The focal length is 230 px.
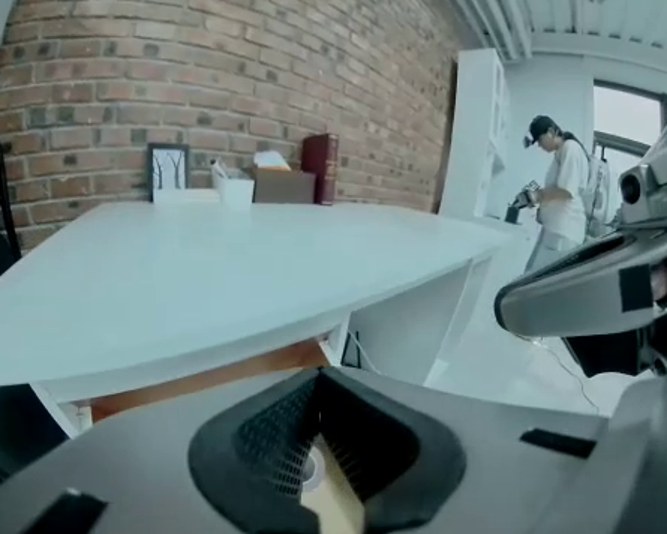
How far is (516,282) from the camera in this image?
10.0 centimetres

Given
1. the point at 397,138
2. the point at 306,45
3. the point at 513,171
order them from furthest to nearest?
1. the point at 513,171
2. the point at 397,138
3. the point at 306,45

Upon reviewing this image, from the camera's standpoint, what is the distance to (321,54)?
25.46 inches

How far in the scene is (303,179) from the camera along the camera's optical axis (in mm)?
666

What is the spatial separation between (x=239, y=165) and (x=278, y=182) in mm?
155

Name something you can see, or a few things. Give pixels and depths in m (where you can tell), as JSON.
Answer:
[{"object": "desk", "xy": [216, 279], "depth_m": 0.170}, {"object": "person", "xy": [564, 189]}, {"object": "cup", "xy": [234, 188], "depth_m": 0.540}, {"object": "box", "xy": [285, 183], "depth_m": 0.631}, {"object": "red book", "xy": [321, 167], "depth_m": 0.685}]

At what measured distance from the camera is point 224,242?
10.09 inches

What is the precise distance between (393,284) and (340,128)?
84.1cm

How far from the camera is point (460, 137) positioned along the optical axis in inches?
52.01

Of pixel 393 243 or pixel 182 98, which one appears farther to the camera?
pixel 182 98

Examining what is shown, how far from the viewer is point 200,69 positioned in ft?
1.446

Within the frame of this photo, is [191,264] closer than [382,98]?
Yes

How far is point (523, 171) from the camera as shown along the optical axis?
1797mm

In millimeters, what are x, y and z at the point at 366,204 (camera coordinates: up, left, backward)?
(288, -155, -1028)

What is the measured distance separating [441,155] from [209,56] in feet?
5.097

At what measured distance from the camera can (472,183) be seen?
134.5 centimetres

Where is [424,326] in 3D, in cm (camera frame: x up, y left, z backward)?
(-21.1, -32.4, -77.3)

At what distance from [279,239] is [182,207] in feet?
0.983
